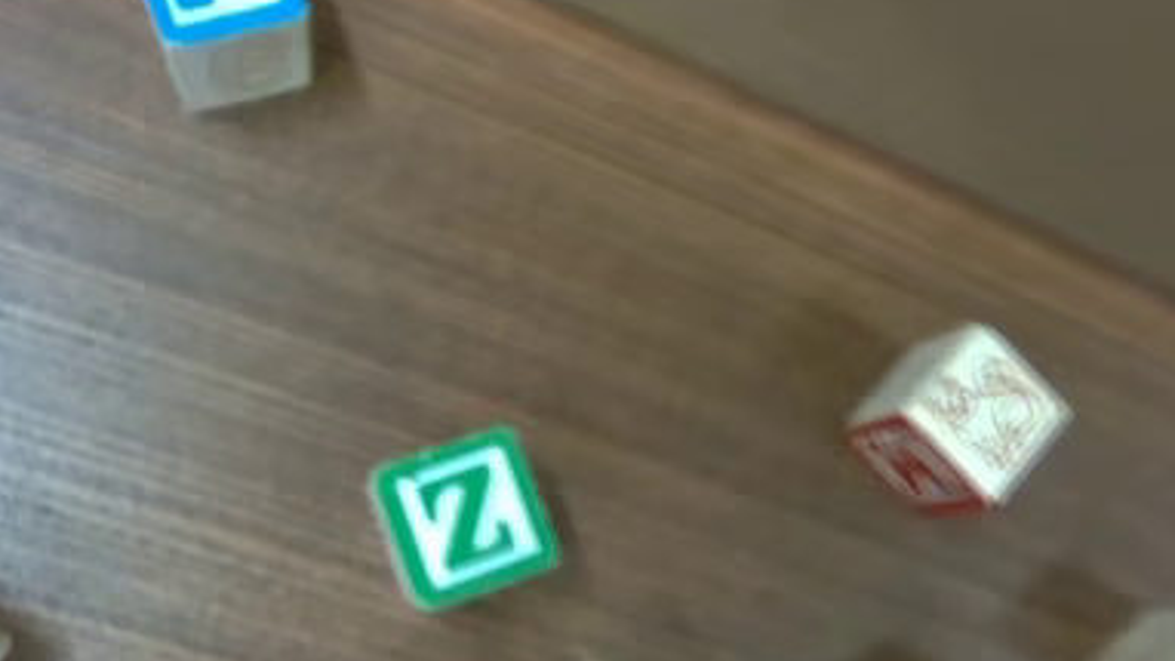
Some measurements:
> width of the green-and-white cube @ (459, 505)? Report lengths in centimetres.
Width-wise, the green-and-white cube @ (459, 505) comes in at 3.1 centimeters.
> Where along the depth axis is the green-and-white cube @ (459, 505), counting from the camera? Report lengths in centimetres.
Relative to the camera, the green-and-white cube @ (459, 505) sits at a depth of 20.0 centimeters.
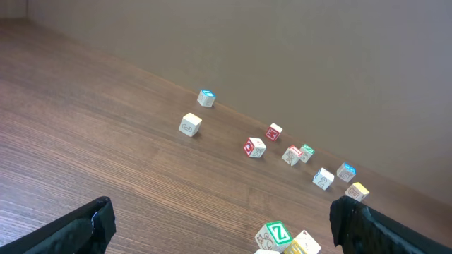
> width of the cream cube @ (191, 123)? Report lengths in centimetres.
Width-wise, the cream cube @ (191, 123) comes in at 3.5 centimeters.
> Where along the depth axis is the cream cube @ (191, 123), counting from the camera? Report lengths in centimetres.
Relative to the camera, the cream cube @ (191, 123) sits at a depth of 43.0 centimeters.
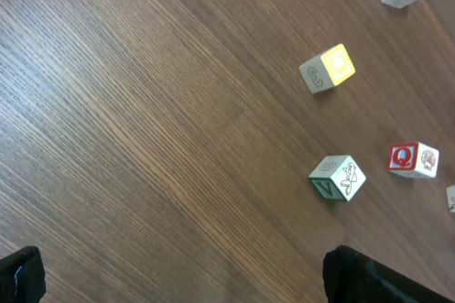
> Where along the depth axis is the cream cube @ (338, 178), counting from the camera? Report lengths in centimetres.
Relative to the camera, the cream cube @ (338, 178) sits at a depth of 25.8 centimeters.
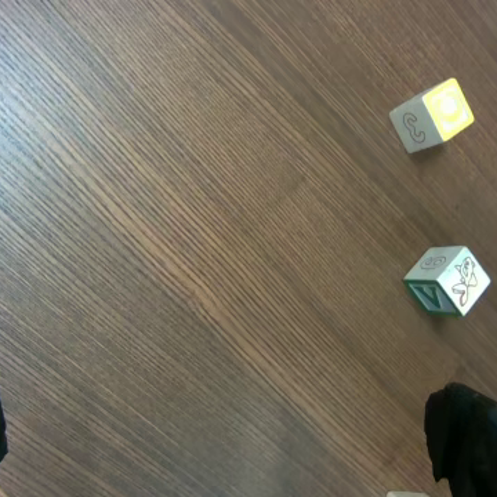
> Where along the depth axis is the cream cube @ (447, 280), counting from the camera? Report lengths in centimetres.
Relative to the camera, the cream cube @ (447, 280) sits at a depth of 25.8 centimeters.
